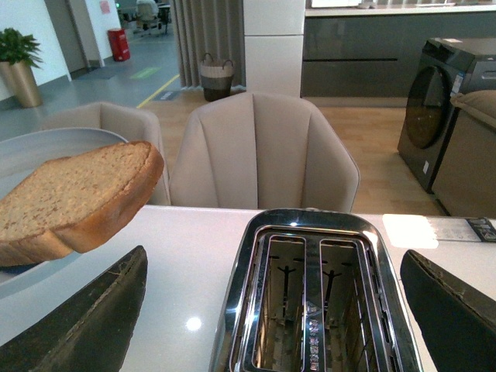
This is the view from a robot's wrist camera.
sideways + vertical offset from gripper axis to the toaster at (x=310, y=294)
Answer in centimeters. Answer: 4.6 centimeters right / 14.3 centimeters down
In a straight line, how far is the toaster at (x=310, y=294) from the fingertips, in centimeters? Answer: about 18.6 centimeters
